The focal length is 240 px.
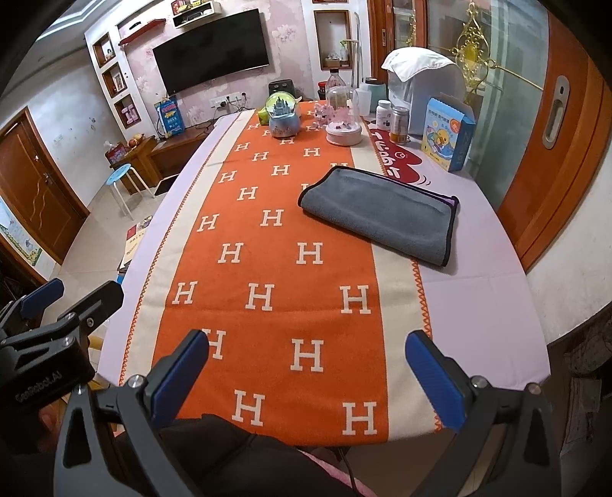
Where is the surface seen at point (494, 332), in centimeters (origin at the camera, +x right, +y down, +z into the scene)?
(30.7, 11.3, 27.9)

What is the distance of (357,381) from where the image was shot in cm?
27.9

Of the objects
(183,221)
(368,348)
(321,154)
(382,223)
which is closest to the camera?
(368,348)

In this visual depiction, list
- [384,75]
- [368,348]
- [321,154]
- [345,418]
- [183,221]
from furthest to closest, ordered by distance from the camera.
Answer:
[384,75]
[321,154]
[183,221]
[368,348]
[345,418]

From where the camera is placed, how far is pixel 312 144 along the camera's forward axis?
63.0cm

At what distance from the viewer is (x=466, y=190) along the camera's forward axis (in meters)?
0.467

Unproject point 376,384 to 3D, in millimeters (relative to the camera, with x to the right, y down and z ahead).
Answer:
(94, 162, 274)

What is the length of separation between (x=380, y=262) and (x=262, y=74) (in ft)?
7.426

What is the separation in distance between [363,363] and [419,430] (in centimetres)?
13.0

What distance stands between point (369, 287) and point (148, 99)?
9.495 feet

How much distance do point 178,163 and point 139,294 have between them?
2.224m

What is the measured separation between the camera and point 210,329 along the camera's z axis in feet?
1.133

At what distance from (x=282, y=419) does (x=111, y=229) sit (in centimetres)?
263.7

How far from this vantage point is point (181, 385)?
0.081 meters

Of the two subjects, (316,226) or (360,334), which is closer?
(360,334)

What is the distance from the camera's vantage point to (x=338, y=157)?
576 millimetres

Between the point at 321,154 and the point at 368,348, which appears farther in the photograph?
the point at 321,154

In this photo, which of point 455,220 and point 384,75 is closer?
point 455,220

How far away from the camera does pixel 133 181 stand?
6.394ft

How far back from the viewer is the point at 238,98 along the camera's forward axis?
185.5cm

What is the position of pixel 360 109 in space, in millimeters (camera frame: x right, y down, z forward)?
(203, -573, 724)

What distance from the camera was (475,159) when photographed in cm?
64.5

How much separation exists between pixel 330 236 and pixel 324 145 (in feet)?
1.155
